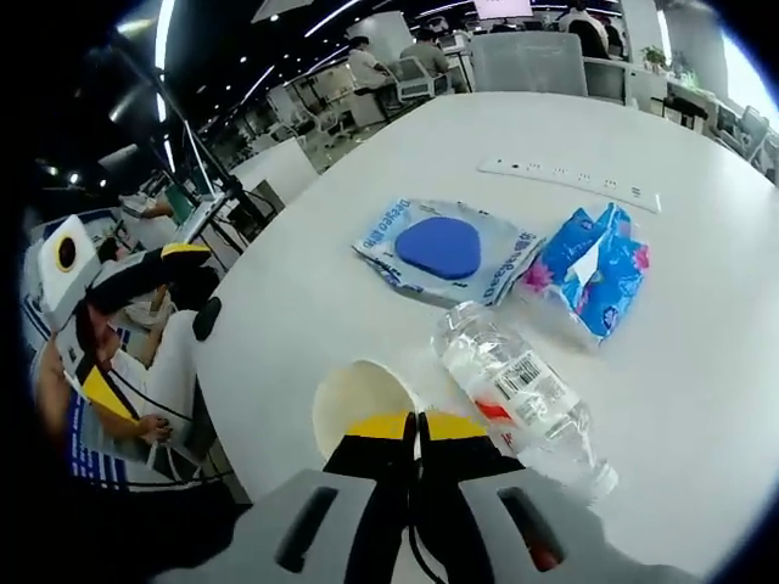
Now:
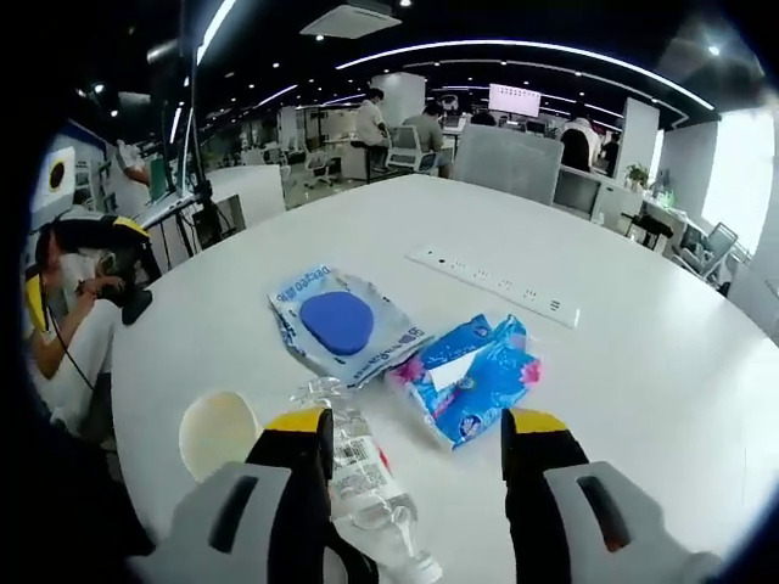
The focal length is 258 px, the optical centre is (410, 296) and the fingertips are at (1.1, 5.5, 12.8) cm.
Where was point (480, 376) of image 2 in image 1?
[605, 268]
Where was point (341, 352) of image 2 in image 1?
[458, 276]
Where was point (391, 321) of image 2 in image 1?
[497, 233]
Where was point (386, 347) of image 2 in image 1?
[504, 258]
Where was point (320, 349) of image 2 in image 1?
[434, 280]
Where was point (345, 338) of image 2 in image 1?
[457, 261]
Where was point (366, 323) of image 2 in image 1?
[473, 240]
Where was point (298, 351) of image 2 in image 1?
[412, 288]
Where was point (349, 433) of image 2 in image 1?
[512, 354]
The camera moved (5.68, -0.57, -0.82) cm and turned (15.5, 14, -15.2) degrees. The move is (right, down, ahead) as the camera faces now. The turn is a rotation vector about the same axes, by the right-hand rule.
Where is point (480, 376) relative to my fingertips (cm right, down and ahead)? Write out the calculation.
Same point in image 1: (605, 268)
Lens distortion: too large to triangulate
Estimated depth ≈ 22.2 cm
Right of the camera ≈ 6.4 cm
Down from the camera ≈ 7.4 cm
Offset = (right, down, depth) − fingertips = (6.4, 7.4, 22.2) − (1.1, 5.5, 12.8) = (5.3, 1.9, 9.4) cm
Between the fingers? no
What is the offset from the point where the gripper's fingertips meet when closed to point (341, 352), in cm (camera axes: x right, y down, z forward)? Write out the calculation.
Same point in image 1: (458, 276)
Lens distortion: too large to triangulate
Estimated depth ≈ 27.2 cm
Right of the camera ≈ -7.6 cm
Down from the camera ≈ 6.2 cm
Offset = (right, down, depth) − fingertips = (-7.6, 6.2, 27.2) − (1.1, 5.5, 12.8) = (-8.7, 0.7, 14.4) cm
Between the fingers? no
